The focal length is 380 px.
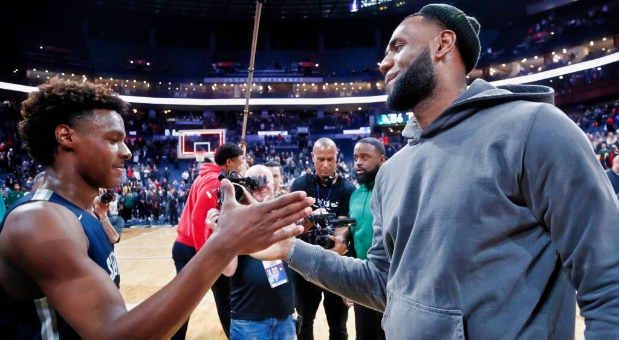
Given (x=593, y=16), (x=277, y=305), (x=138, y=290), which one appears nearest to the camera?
(x=277, y=305)

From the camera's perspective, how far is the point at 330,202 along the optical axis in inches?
159

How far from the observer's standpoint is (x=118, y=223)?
4.71 m

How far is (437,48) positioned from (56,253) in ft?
5.01

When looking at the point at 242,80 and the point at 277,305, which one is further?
the point at 242,80

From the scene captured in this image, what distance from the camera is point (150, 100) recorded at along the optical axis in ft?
103

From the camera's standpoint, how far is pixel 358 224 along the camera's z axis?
3.40m

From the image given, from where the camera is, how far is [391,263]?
1.40 m

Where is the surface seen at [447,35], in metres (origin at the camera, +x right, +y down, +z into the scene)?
(0.55, -0.54, 1.51)

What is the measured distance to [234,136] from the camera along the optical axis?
3133cm

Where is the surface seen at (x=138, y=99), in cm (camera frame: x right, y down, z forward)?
(-1406, -580, 3091)

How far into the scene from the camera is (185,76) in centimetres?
3319

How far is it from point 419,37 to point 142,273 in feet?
24.0

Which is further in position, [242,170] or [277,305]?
[242,170]

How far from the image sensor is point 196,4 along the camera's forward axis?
33625mm

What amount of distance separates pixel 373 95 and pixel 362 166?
3125 cm

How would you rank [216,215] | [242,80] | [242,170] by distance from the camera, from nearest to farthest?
[216,215] < [242,170] < [242,80]

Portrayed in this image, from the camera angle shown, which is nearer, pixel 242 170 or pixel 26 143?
pixel 26 143

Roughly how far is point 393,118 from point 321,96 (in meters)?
7.00

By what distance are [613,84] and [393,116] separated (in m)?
14.3

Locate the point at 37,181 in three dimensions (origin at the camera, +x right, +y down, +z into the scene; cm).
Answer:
(-317, 13, 438)

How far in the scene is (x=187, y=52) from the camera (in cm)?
3459

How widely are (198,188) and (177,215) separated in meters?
13.5
